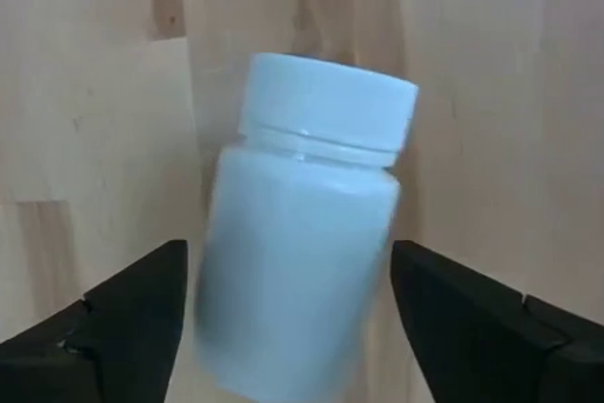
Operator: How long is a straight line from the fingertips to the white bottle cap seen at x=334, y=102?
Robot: 1.7 inches
